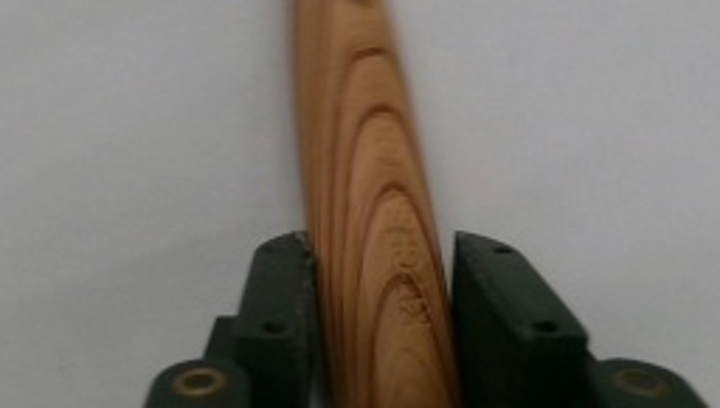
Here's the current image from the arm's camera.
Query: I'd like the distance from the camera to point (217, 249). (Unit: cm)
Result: About 11.0 centimetres
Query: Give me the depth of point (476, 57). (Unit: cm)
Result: About 12.5 centimetres
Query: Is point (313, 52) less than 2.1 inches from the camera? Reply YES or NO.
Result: NO
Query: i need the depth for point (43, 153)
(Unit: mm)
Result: About 112 millimetres
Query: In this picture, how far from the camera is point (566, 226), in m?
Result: About 0.116 metres
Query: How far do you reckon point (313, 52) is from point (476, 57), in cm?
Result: About 4.0 centimetres
